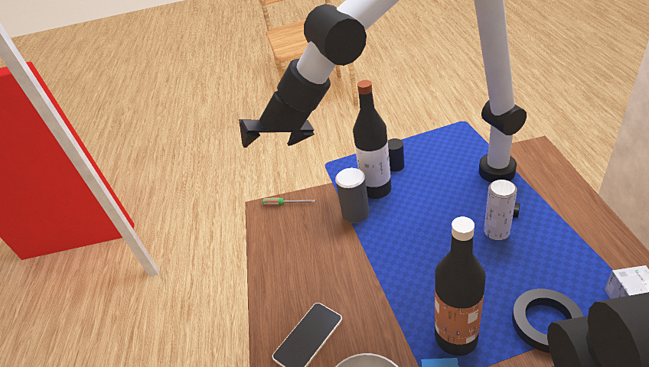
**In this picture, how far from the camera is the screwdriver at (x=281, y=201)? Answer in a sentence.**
It's 116.0 centimeters away.

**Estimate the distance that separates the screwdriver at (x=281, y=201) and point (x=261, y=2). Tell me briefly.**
roughly 188.9 centimeters

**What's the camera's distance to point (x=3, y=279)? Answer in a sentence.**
Its depth is about 223.0 centimeters.

